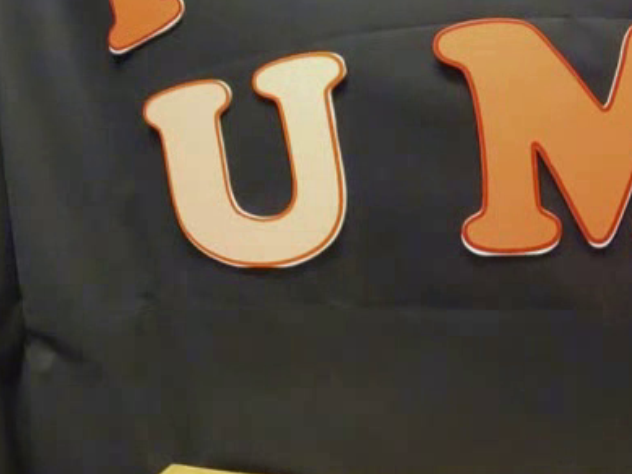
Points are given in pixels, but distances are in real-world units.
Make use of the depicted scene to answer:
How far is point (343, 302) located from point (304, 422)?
217mm

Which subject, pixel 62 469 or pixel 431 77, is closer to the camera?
pixel 431 77

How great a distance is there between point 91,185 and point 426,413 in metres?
0.641

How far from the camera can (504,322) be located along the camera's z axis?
2.041ft

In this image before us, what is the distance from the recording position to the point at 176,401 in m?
0.791

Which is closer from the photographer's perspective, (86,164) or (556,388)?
(556,388)

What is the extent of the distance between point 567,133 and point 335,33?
32.3 cm

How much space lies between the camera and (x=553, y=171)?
1.891 ft

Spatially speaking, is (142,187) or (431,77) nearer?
(431,77)

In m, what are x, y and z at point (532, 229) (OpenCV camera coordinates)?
(0.262, -0.018, 0.593)

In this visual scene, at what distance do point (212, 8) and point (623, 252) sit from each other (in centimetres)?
66.3

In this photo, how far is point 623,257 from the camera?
0.561 m

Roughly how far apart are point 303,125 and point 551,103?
0.322m

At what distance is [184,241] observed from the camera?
762 millimetres

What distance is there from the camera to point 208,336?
0.762 meters

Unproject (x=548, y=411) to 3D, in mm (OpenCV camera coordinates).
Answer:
(324, 243, 613)

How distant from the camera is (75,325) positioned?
0.771 m

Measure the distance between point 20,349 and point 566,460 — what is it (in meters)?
0.887

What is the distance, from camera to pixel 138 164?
0.770m

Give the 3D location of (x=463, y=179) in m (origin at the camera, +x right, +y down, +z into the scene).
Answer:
(0.182, -0.082, 0.616)

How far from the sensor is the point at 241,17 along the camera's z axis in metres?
0.688
